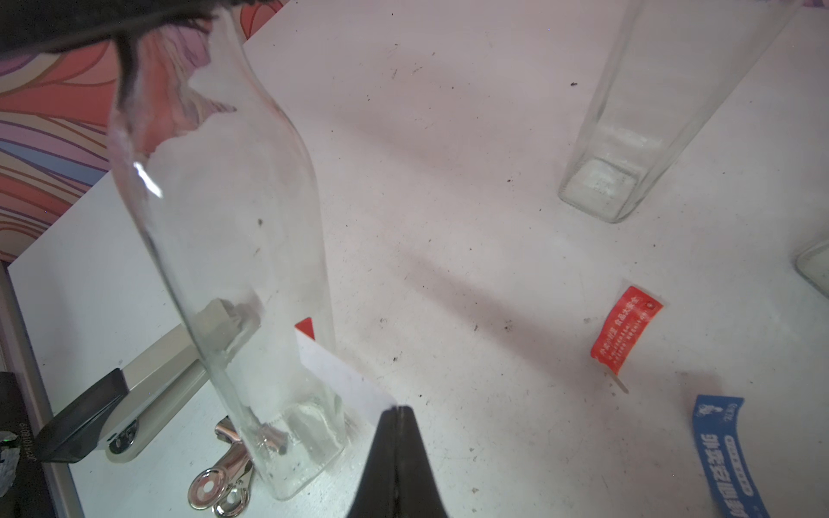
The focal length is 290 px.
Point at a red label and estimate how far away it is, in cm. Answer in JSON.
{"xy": [626, 331], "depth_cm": 19.7}
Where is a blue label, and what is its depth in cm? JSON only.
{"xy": [722, 453], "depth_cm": 16.4}
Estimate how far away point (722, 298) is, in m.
0.194
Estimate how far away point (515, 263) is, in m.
0.237
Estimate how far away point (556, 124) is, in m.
0.283
